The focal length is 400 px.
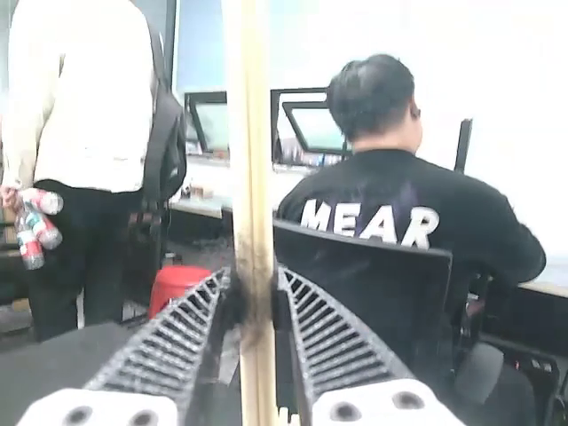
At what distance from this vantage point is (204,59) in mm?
2561

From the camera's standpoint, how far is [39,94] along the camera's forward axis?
964mm

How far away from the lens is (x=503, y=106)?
1.691 meters

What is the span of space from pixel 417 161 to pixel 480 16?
139.9 cm

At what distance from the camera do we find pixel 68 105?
1023mm

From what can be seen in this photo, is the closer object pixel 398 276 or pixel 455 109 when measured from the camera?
pixel 398 276

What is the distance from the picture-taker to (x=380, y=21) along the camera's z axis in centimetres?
196.5

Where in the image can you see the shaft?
(248,177)

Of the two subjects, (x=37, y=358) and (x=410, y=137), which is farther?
(x=410, y=137)

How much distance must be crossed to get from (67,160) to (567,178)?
175.8 centimetres

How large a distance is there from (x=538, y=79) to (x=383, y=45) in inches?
26.98

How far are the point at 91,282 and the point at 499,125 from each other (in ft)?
5.492

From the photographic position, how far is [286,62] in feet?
7.393

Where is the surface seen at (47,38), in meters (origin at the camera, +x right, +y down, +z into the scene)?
(-0.545, -0.396, 0.951)

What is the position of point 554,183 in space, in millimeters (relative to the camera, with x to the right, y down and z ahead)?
(1091, -93, 1602)

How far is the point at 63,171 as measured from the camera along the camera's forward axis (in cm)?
104.9

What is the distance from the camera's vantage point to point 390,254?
621 millimetres
